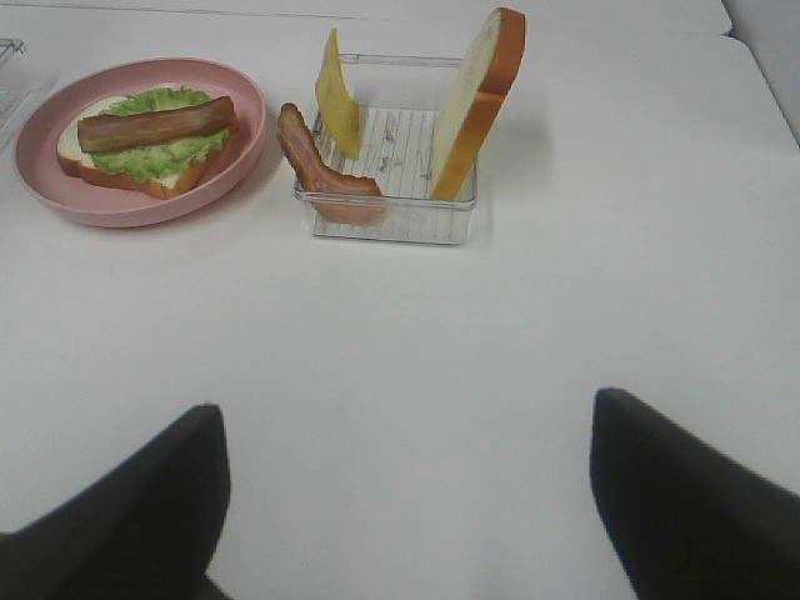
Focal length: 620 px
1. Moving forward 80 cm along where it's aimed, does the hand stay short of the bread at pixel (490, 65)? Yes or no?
No.
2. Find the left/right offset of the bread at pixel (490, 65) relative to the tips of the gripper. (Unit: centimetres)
6.7 cm right.
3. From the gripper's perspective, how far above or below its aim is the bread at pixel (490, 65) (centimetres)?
Moving 5.5 cm up aligns it.
